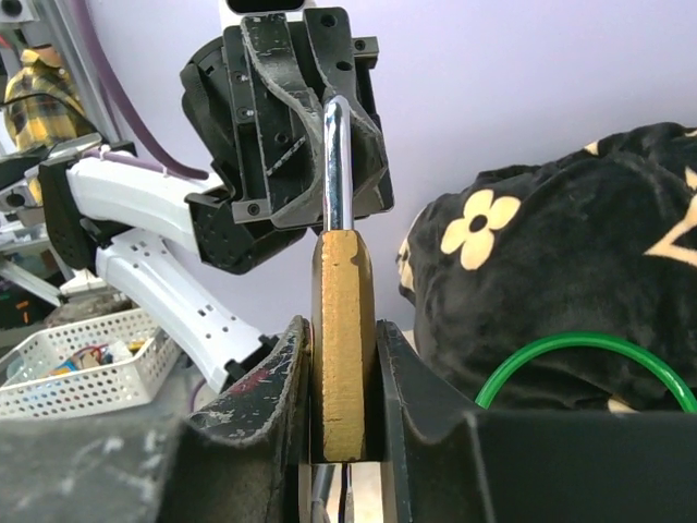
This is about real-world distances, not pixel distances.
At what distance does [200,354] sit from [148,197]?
0.160 m

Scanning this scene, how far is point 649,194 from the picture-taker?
454 mm

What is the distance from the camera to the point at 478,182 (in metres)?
0.599

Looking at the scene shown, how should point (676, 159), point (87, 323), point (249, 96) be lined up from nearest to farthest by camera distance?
point (249, 96) → point (676, 159) → point (87, 323)

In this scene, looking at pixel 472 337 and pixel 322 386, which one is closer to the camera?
pixel 322 386

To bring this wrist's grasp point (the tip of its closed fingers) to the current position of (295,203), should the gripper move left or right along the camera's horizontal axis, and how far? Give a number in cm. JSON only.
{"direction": "left", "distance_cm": 2.5}

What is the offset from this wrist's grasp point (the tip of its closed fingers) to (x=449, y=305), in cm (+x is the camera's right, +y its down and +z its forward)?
(10.7, 2.6, 35.8)

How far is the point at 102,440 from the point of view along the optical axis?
37 millimetres

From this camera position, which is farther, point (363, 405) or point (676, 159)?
point (676, 159)

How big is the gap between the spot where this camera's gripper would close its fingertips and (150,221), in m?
0.331

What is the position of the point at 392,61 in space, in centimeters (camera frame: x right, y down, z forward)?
(6.1, -27.4, 64.3)

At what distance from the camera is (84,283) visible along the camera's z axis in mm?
1307

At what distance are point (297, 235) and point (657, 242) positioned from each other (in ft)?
1.097

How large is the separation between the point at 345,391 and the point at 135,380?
0.708 metres

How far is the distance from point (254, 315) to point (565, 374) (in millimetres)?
537

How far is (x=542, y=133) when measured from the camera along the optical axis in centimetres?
65.3

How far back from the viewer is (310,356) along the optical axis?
11.7 cm

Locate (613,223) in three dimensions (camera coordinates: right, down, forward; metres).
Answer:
(0.260, -0.037, 0.450)

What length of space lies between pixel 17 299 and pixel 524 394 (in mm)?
3401

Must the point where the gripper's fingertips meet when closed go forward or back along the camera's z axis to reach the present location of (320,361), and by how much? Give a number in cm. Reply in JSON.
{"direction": "back", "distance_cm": 4.4}

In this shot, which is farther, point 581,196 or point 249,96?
point 581,196

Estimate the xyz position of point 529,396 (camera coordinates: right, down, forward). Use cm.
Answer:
(18.5, 13.7, 47.0)

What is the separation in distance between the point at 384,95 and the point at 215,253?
39.7cm

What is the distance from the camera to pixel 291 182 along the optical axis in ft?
0.698

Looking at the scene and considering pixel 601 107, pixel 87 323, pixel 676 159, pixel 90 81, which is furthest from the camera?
pixel 87 323

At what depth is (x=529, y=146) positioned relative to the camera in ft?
2.173

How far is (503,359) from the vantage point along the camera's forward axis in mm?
466
